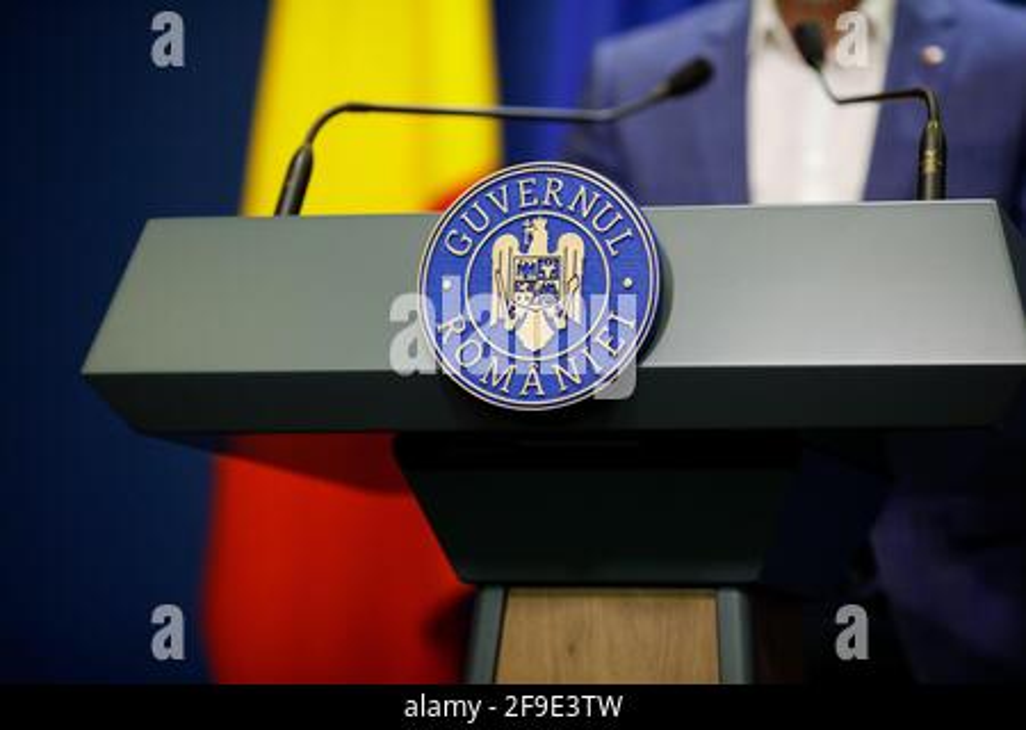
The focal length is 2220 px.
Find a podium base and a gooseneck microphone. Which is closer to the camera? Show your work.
Podium base: at (609, 637), depth ≈ 172.9 cm
Gooseneck microphone: at (630, 108), depth ≈ 211.4 cm
Depths: 172.9 < 211.4
Closer to the camera: podium base
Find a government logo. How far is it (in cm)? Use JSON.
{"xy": [539, 286], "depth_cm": 161.2}
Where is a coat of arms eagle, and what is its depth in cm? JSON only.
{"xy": [536, 284], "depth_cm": 161.4}
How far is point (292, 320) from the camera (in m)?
1.675
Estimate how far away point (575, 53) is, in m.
2.829
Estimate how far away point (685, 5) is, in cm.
284.0
